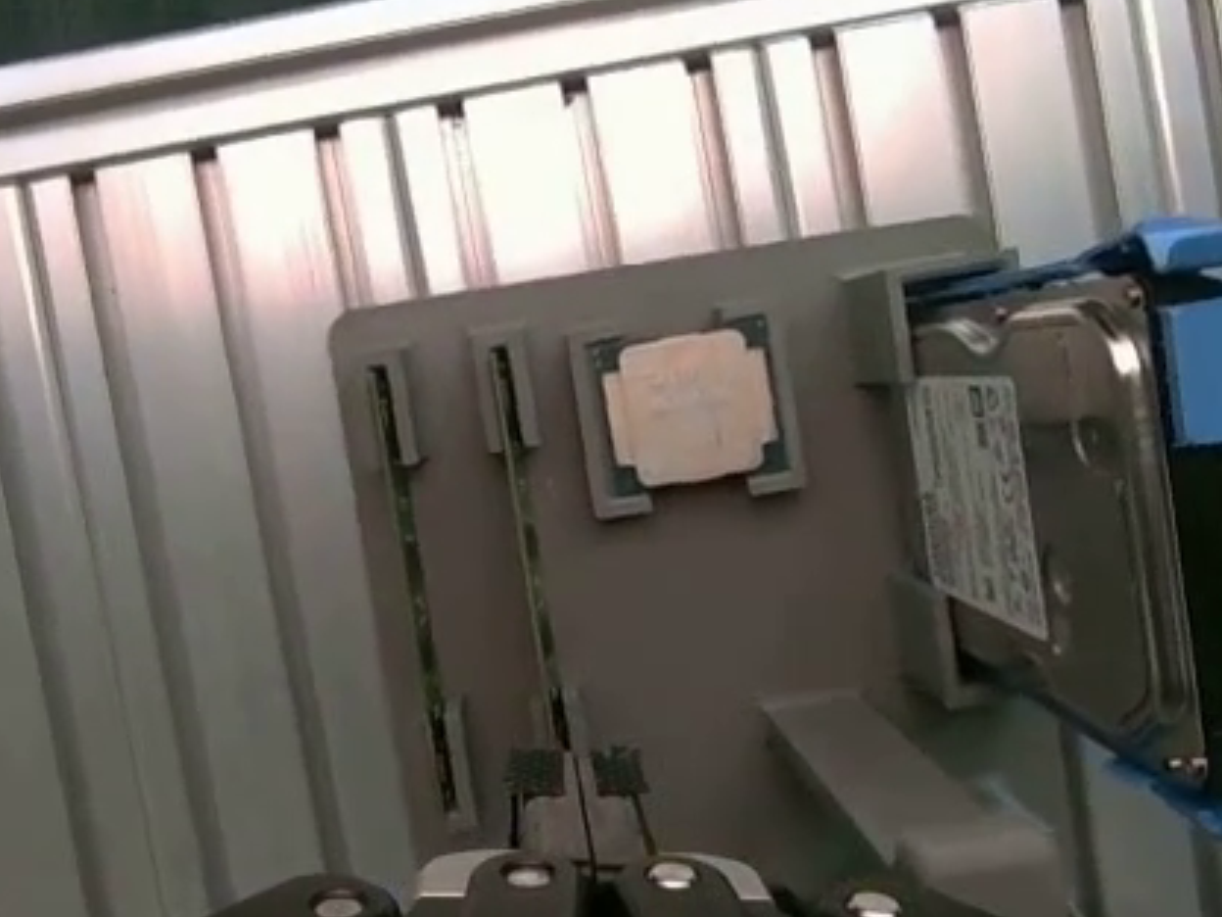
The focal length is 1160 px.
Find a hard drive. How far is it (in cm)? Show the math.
Location: (1100, 524)
Opposite edges: (1081, 266), (1119, 752)
Size in the image = √((1119 − 1081)² + (752 − 266)²) = 487 px
Actual size ≈ 10.3 cm
Distance = focal length × actual size ÷ size in the image = 1160 × 10.3 ÷ 487 = 24.5 cm
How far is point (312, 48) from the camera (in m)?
0.37
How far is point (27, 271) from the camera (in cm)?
37.0
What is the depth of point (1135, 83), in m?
0.36
